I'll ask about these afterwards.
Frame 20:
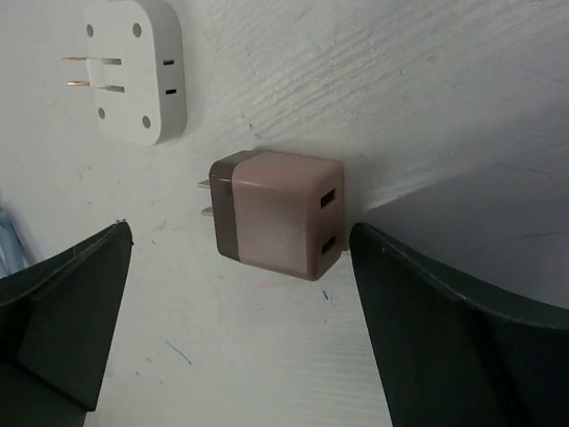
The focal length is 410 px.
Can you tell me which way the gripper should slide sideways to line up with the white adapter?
left
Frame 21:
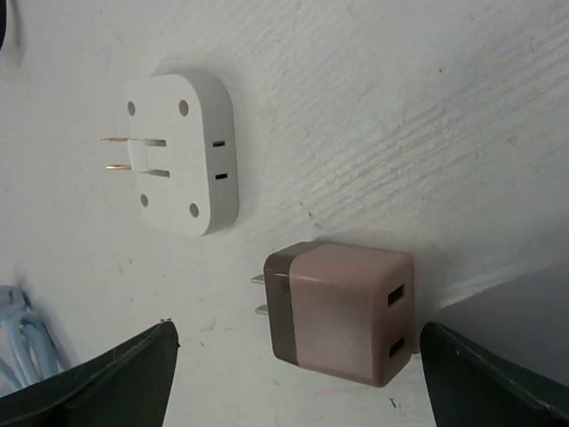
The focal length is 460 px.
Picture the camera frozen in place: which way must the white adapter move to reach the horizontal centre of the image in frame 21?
right
